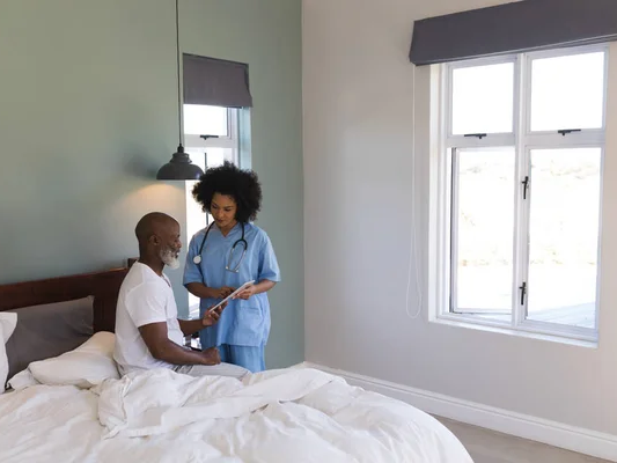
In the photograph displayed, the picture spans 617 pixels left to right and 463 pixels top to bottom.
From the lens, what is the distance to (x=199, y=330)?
9.66 feet

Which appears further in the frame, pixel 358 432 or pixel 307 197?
pixel 307 197

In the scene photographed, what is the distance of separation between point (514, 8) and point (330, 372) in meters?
2.64

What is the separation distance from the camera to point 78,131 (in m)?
3.16

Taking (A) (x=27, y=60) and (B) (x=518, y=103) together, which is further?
(B) (x=518, y=103)

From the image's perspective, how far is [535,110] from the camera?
366 centimetres

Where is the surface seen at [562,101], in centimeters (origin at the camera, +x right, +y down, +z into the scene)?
(142, -73, 357)

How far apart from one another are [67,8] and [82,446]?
2.14m

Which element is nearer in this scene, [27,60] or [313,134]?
[27,60]

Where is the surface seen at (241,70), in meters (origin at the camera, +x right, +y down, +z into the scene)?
(-0.42, -1.02, 4.01)

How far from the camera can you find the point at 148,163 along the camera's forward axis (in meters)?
3.51

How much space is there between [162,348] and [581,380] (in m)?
2.32

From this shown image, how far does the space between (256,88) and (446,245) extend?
159 cm

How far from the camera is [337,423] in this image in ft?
6.95

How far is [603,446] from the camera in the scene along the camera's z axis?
3399 mm

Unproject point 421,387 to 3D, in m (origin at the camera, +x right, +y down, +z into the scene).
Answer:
(0.73, 1.00, 4.10)

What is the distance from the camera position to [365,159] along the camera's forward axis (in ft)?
13.8

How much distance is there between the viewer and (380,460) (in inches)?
75.6

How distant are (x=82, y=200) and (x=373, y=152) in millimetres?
1888

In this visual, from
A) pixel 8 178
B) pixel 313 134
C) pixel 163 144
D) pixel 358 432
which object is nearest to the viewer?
pixel 358 432

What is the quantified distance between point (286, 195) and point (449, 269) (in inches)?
47.5

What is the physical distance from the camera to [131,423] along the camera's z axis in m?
2.08

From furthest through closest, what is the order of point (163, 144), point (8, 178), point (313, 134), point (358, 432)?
point (313, 134)
point (163, 144)
point (8, 178)
point (358, 432)
